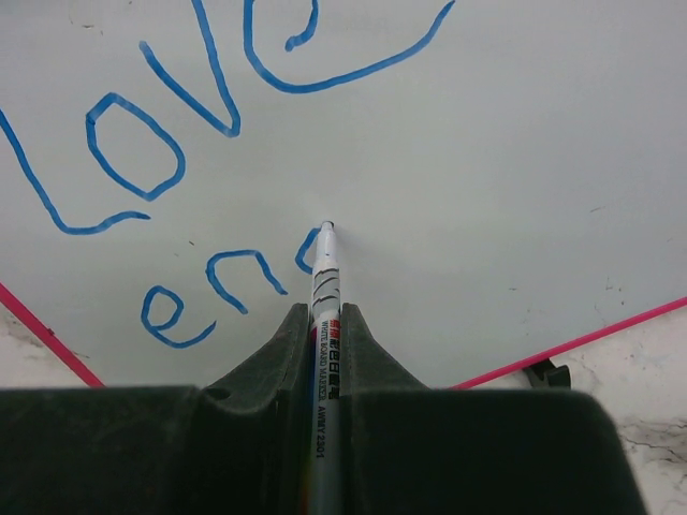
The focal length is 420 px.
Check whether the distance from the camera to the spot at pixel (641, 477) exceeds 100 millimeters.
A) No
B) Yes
B) Yes

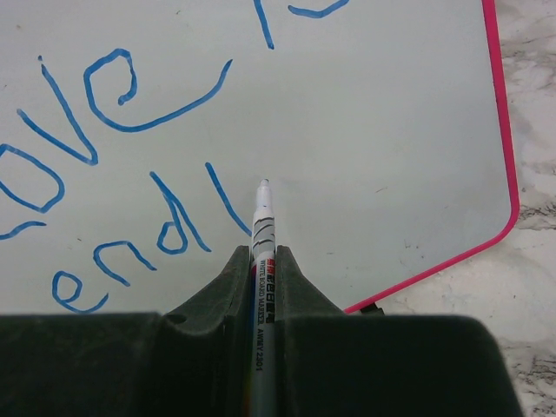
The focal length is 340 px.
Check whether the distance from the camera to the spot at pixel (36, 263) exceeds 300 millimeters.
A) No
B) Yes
A) No

